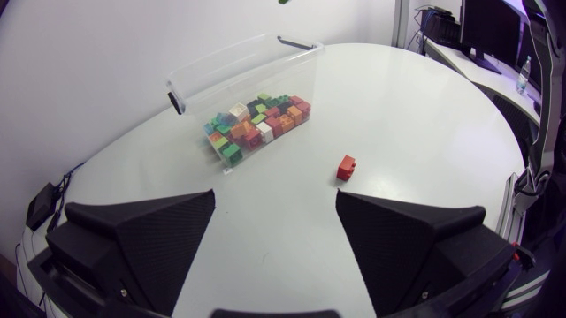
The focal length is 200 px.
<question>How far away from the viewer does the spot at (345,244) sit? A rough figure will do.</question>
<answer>It's roughly 26 cm from the lens.</answer>
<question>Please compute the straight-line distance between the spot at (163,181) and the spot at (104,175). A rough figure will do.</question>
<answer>About 25 cm, straight-line.</answer>
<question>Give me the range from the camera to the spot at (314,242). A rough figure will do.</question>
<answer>That's 27 cm.</answer>
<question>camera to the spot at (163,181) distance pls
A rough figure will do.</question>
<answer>39 cm.</answer>
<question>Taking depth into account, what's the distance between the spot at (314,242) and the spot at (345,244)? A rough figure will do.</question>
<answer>They're about 5 cm apart.</answer>
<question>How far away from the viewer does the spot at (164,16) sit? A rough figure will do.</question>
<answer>44 cm from the camera.</answer>
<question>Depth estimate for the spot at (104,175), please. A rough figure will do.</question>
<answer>Somewhere near 43 cm.</answer>
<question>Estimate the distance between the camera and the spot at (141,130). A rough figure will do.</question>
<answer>Looks like 55 cm.</answer>
